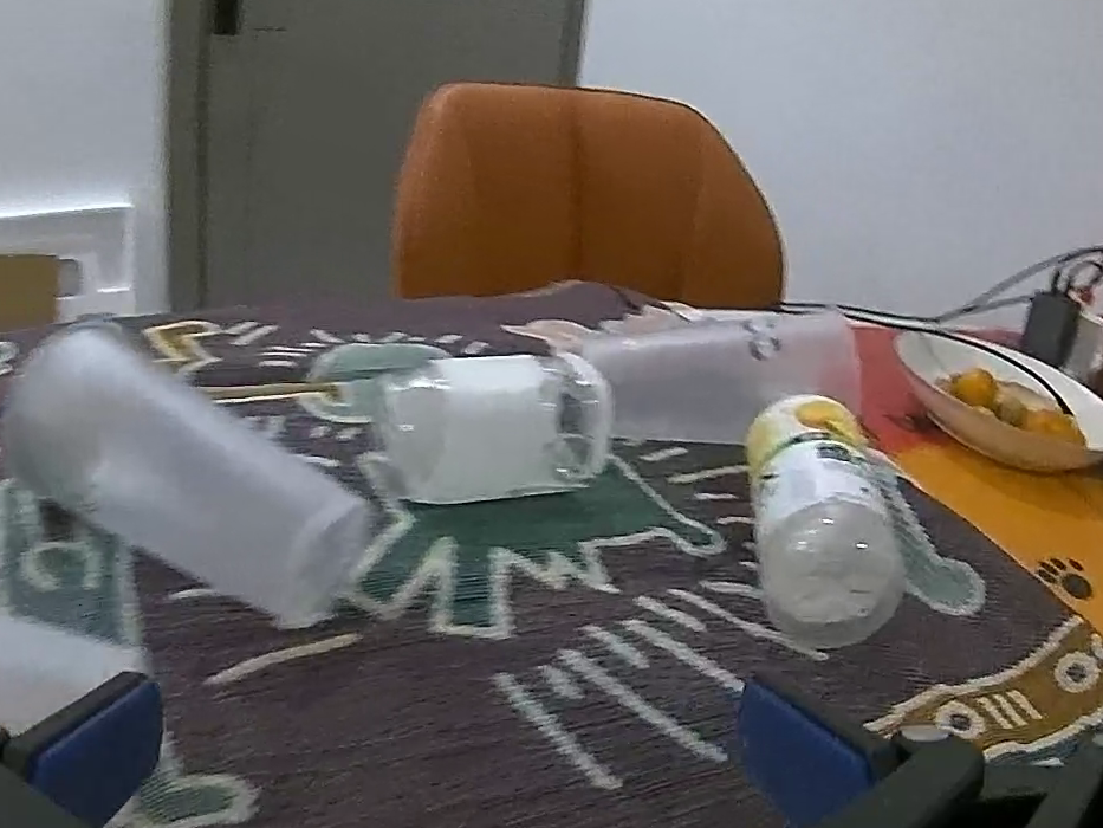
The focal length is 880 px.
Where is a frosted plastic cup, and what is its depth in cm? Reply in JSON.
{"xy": [104, 434], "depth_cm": 32.3}
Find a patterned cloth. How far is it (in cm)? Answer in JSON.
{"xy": [505, 728], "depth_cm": 29.3}
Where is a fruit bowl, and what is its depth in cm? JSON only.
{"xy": [932, 349], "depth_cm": 62.3}
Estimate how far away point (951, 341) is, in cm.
62.2
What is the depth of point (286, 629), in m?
0.33
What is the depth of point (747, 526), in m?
0.41
